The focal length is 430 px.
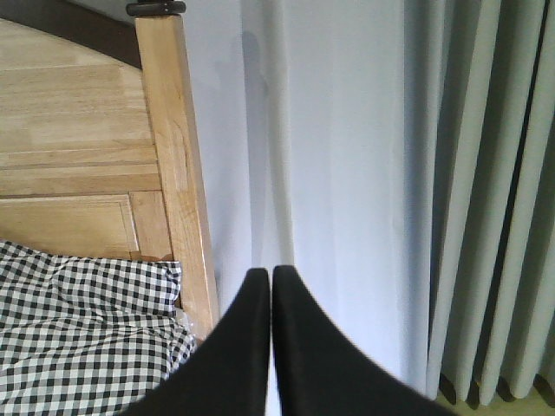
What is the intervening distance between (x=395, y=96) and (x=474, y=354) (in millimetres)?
700

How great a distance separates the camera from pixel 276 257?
0.88 metres

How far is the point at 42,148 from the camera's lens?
746 millimetres

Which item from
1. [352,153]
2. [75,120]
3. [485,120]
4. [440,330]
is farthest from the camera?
[440,330]

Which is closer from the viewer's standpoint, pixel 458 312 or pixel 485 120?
pixel 485 120

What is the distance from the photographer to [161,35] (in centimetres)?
65.4

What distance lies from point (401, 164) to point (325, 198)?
0.513 ft

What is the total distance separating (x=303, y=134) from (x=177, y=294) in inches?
14.99

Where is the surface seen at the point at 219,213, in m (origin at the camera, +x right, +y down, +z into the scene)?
(-0.101, 0.050, 0.892)

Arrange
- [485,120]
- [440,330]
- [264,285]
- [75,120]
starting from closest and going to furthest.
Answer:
[264,285], [75,120], [485,120], [440,330]

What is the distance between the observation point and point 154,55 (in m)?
0.67

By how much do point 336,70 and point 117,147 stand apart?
41.1 cm

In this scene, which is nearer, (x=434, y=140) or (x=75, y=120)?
(x=75, y=120)

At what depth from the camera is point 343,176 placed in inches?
32.88

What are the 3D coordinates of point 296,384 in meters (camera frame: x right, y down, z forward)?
(0.004, 0.030, 0.067)

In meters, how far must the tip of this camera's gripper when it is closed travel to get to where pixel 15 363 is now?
0.65

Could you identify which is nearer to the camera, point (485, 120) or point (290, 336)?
point (290, 336)

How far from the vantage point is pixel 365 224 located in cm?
85.6

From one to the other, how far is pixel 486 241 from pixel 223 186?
588 mm

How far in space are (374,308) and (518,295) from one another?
419mm

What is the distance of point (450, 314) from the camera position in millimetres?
1079

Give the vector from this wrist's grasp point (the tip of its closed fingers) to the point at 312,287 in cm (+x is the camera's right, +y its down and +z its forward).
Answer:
(8.9, 16.9, 75.3)

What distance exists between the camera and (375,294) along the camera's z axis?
35.04 inches

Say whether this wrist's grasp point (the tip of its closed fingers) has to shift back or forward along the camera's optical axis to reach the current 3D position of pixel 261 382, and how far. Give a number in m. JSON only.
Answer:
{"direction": "back", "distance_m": 0.050}

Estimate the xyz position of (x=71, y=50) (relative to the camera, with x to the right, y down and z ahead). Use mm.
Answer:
(-312, -220, 687)

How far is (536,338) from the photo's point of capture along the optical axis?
1.05m

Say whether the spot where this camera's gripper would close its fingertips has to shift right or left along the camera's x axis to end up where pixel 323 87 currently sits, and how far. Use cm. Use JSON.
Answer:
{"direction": "right", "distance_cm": 10.1}
